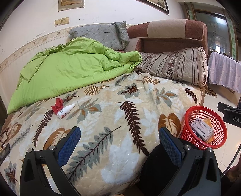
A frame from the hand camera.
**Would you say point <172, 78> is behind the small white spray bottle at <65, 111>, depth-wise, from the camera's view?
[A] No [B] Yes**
B

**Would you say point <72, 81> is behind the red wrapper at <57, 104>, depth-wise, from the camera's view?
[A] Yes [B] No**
A

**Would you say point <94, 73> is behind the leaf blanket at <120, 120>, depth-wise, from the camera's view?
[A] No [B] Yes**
B

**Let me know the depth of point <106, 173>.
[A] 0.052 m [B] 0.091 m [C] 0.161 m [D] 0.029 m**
C

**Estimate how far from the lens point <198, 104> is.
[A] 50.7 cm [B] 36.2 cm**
B

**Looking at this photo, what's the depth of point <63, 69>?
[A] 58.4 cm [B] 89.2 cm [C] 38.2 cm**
A

